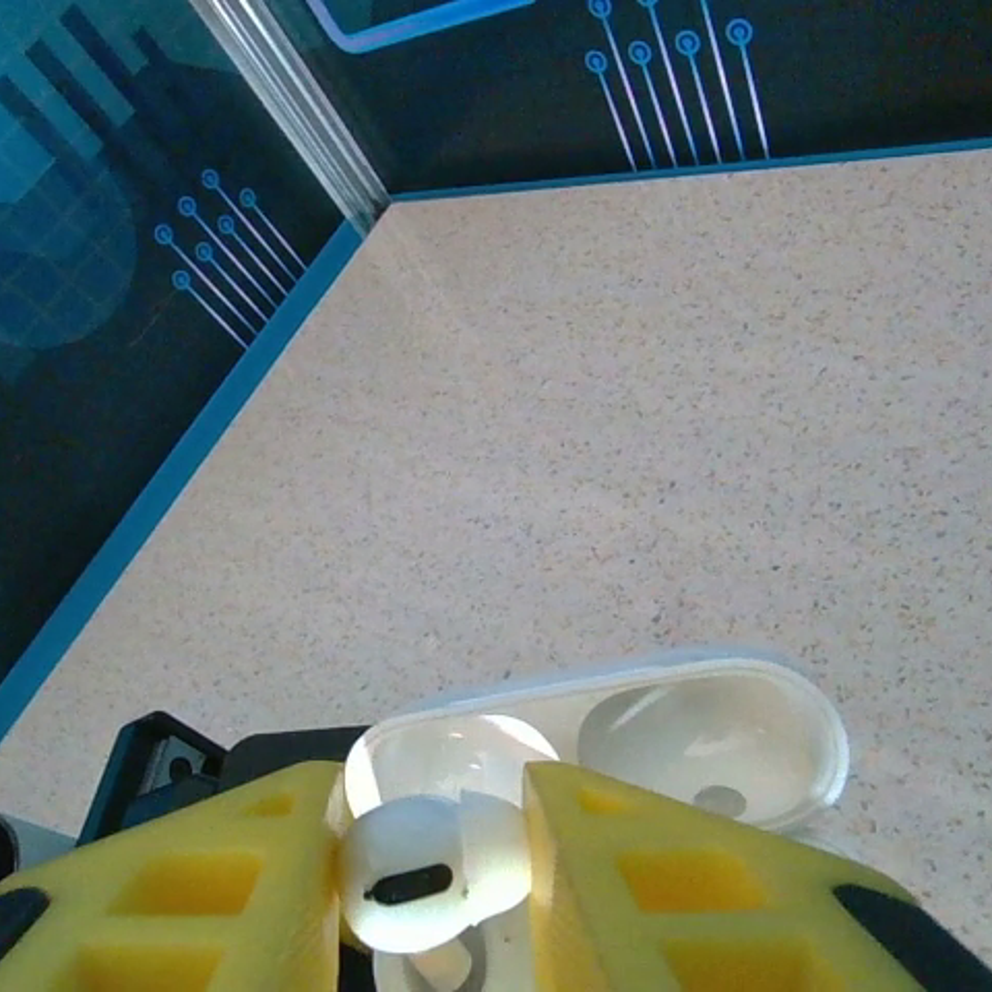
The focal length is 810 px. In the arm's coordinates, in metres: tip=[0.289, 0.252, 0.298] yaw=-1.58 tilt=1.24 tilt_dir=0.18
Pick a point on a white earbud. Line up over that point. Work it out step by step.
White earbud: at (416, 871)
Spot straight below the gripper: (434, 804)
Offset right in the image ≈ 0.002 m
Offset up in the image ≈ -0.010 m
Image right, in the arm's axes = (cos(yaw), sin(yaw)) = (cos(-1.58), sin(-1.58)) = (-0.009, -1.000)
Image up, in the arm's axes = (-sin(yaw), cos(yaw)) = (1.000, -0.009)
Move = offset right · image right + offset up · image up = 0.002 · (-0.009, -1.000) + (-0.010) · (1.000, -0.009) = (-0.010, -0.002) m
New position = tip + move = (0.289, 0.252) + (-0.010, -0.002) = (0.279, 0.250) m
Distance to move = √((-0.010)² + (-0.002)²) = 0.010 m
Already lined up (within 0.02 m)? 0.010 < 0.02, so yes
